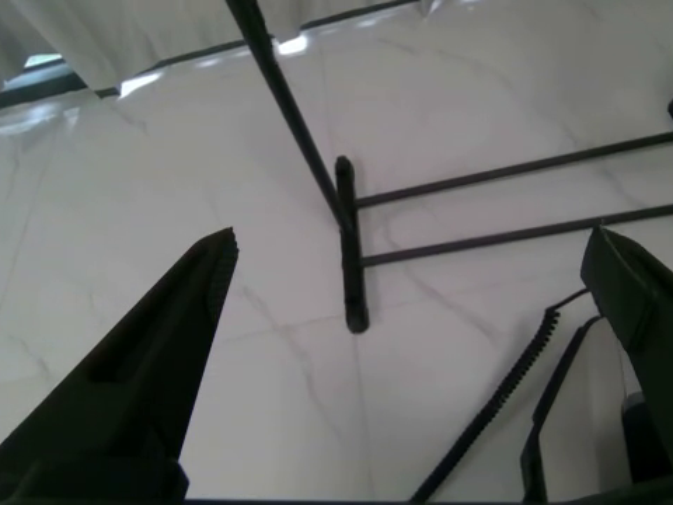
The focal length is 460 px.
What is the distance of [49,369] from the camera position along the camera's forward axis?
3.241 ft

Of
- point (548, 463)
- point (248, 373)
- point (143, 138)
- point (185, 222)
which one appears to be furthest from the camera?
point (143, 138)

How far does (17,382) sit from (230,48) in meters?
1.009

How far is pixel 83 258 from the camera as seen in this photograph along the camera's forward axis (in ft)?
3.664

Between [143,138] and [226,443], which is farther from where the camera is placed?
[143,138]

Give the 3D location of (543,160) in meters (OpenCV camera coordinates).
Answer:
(0.438, -0.194, 0.926)

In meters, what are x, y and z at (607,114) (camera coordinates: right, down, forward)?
(0.596, -0.304, 0.947)

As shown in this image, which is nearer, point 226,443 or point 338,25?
point 226,443

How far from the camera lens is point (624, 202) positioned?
83.7cm

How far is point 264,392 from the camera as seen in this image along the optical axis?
2.742ft

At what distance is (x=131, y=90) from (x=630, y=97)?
133.0 cm

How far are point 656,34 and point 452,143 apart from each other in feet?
1.904

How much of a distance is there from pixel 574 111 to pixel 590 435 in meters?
0.771

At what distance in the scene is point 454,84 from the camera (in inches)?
43.33

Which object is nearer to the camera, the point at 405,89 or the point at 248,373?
the point at 248,373

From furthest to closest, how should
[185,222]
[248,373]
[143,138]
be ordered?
1. [143,138]
2. [185,222]
3. [248,373]

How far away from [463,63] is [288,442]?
965 mm

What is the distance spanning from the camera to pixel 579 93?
0.994 m

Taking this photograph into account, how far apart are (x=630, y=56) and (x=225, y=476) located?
1.239 metres

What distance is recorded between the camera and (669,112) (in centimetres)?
90.8

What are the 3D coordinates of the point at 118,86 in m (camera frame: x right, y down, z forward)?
(-0.636, -0.489, 1.386)

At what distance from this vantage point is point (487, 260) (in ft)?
2.790

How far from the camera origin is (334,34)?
51.49 inches
